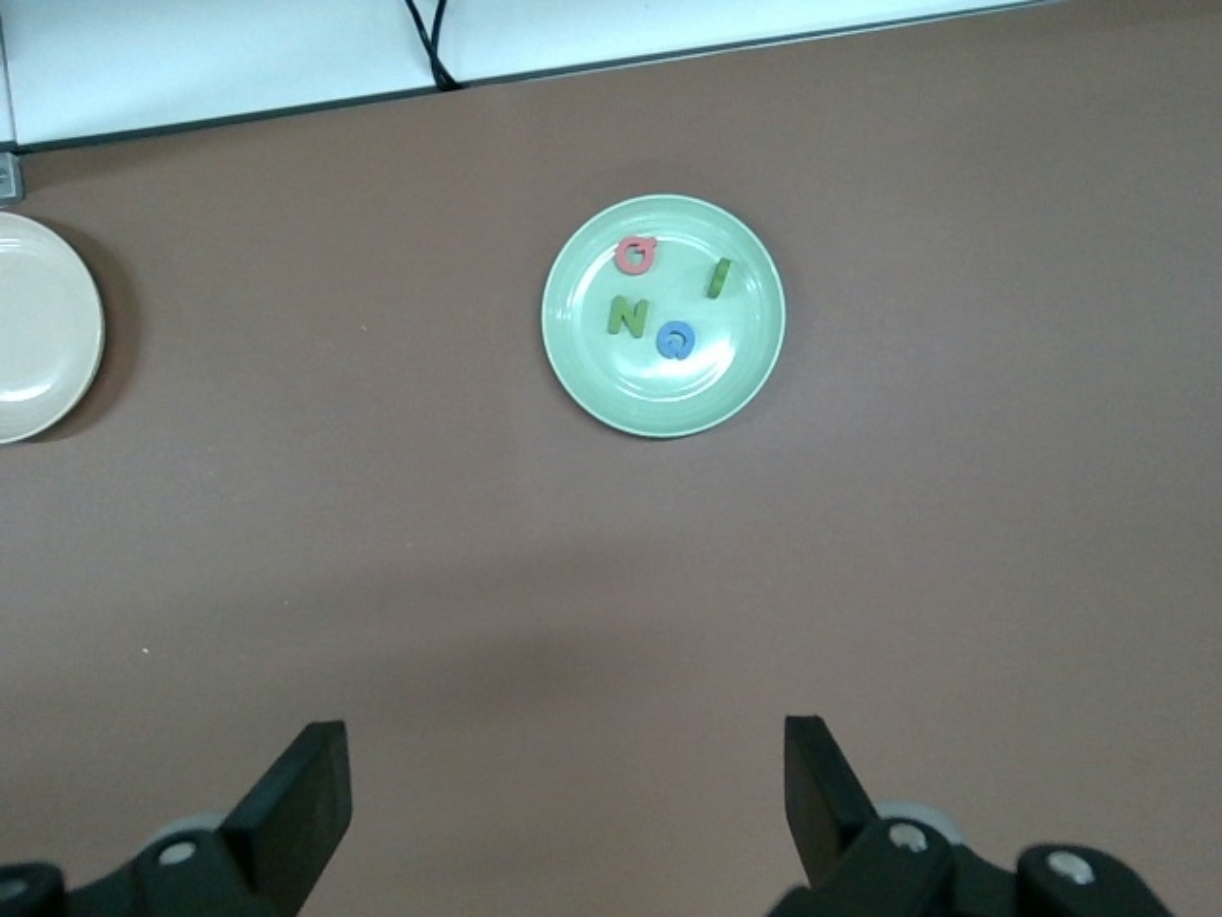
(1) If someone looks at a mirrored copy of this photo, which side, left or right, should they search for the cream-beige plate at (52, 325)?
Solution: Right
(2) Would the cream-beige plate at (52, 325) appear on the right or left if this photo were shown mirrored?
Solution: Right
